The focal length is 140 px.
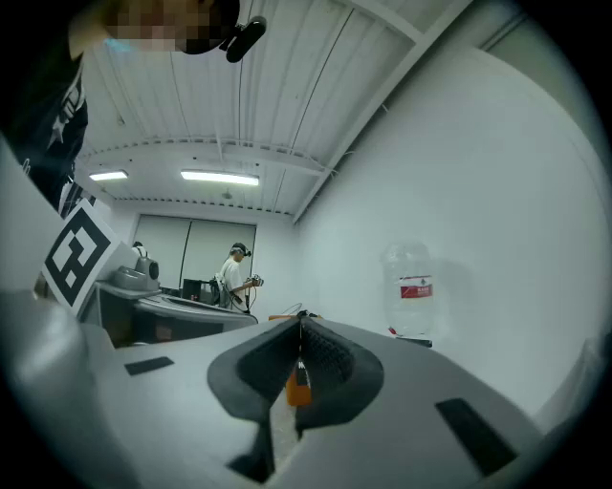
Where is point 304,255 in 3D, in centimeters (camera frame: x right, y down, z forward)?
(-4.4, 19.5, 300.5)

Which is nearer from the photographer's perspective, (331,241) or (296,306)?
(331,241)

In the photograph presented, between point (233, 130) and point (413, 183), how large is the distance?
2039 mm

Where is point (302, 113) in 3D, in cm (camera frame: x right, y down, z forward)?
(-4.4, -147.4, 126.2)

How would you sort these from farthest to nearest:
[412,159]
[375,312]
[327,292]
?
1. [327,292]
2. [375,312]
3. [412,159]

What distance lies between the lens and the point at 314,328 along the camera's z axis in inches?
3.72

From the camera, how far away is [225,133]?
1.43m

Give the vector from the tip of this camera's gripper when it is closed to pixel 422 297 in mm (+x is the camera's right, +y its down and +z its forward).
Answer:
(534, 182, 430)

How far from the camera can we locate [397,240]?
97.7 cm

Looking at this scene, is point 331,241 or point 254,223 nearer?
point 331,241

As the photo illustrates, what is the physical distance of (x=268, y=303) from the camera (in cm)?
298.5

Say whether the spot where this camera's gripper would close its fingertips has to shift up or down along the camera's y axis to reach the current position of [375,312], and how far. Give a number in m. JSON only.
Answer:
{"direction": "down", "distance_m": 0.507}

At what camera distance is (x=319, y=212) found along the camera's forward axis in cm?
250.9

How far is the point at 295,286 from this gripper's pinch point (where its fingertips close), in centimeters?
325.3

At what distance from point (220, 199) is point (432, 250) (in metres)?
3.72

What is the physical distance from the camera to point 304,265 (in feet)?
9.62

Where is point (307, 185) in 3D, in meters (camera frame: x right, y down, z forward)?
(0.014, -1.129, 2.571)

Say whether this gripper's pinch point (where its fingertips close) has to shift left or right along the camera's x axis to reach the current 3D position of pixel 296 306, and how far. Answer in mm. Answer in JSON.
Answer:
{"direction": "left", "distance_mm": 201}

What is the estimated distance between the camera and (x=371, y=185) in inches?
50.70

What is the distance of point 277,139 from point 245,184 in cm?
123.5

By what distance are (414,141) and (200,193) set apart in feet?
12.09

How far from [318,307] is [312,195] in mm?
1917

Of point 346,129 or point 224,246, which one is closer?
point 346,129

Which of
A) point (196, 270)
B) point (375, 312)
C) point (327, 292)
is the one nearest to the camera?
point (375, 312)

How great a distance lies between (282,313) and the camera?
2979mm

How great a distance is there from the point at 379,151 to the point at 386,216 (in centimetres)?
69.0

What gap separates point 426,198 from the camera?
75.6 cm
